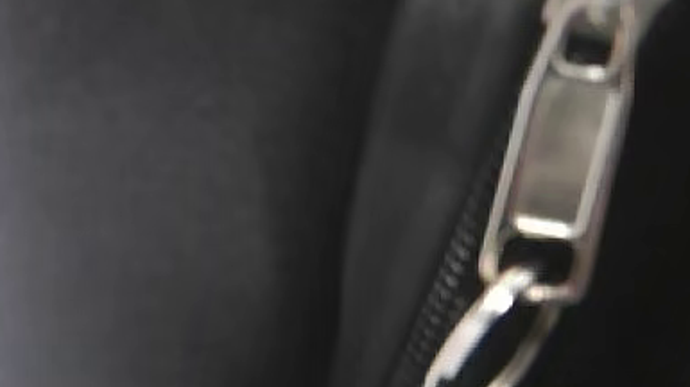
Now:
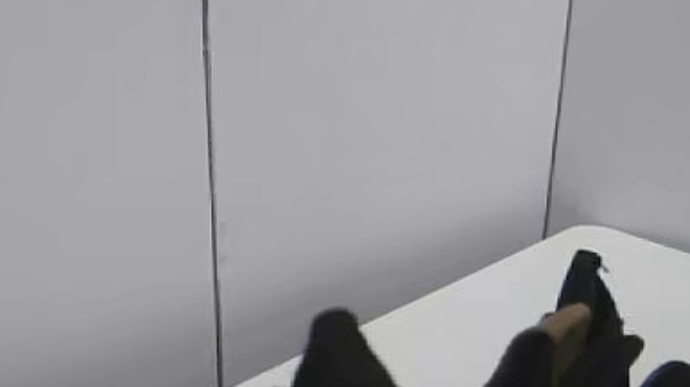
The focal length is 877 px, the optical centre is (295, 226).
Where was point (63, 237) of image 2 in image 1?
out of view
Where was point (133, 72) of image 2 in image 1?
out of view
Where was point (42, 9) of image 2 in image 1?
out of view
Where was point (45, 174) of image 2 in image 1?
out of view
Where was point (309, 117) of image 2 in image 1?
out of view
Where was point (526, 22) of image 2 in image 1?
out of view
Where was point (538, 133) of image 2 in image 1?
out of view
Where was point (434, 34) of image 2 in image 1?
out of view
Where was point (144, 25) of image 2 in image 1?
out of view
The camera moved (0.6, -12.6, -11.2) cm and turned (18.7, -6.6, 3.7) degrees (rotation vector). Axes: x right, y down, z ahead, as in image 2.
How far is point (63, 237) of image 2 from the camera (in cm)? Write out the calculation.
Same point in image 1: out of view, so can't triangulate
Depth ≈ 62.1 cm
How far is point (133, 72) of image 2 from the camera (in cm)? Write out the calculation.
Same point in image 1: out of view, so can't triangulate
Depth ≈ 62.5 cm
